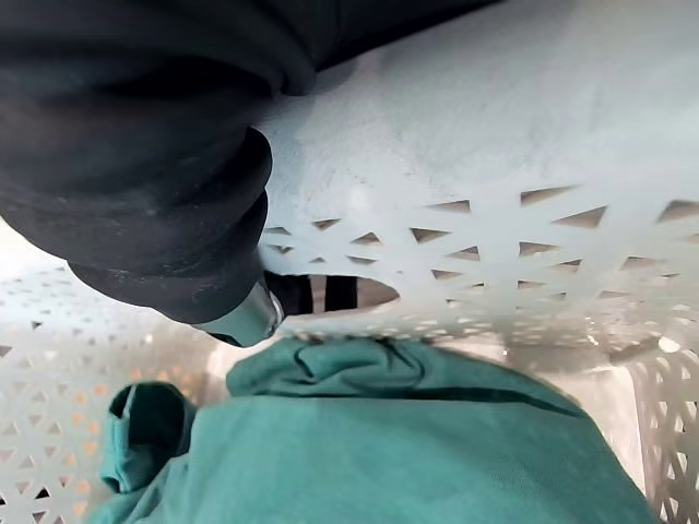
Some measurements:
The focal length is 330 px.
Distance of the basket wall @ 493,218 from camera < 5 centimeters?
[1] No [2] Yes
1
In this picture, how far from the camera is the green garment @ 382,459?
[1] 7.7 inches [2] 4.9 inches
2
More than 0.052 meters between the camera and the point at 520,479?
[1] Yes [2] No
1
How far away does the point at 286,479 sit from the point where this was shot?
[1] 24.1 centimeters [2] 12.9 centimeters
2
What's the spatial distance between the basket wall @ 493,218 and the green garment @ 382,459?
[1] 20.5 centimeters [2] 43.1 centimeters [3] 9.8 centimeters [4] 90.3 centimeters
3
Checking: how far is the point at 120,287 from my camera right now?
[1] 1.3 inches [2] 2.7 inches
2
